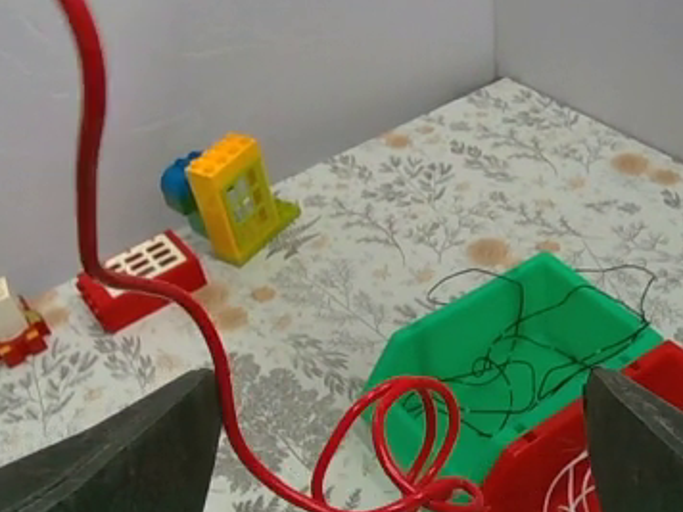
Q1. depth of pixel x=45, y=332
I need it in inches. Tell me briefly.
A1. In this image, the depth of pixel x=45, y=332 is roughly 27.2 in.

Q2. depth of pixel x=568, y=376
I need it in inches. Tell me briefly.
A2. In this image, the depth of pixel x=568, y=376 is roughly 21.6 in.

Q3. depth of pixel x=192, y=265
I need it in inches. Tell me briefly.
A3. In this image, the depth of pixel x=192, y=265 is roughly 27.6 in.

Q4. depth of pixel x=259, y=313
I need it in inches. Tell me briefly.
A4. In this image, the depth of pixel x=259, y=313 is roughly 26.6 in.

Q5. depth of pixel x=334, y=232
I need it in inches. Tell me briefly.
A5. In this image, the depth of pixel x=334, y=232 is roughly 29.5 in.

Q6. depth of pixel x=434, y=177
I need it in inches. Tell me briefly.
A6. In this image, the depth of pixel x=434, y=177 is roughly 31.4 in.

